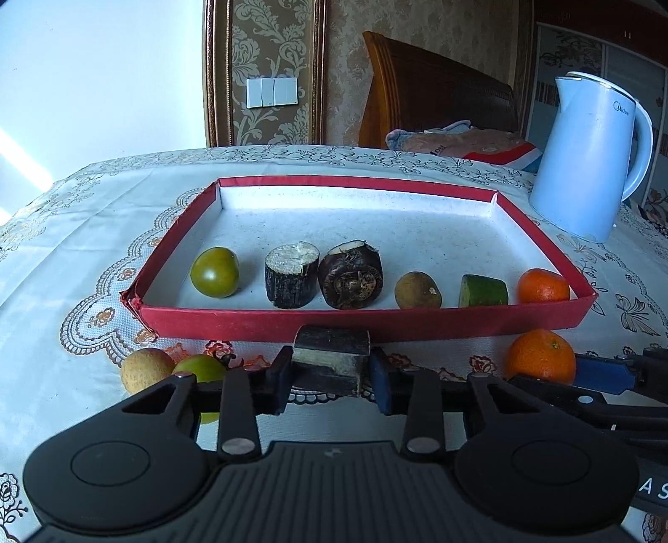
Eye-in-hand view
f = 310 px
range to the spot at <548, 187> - 0.36 m.
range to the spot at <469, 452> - 0.05 m.
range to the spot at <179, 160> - 0.50 m.
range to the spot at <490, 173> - 0.53 m.
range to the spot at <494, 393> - 0.08 m.
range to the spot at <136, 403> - 0.07 m.
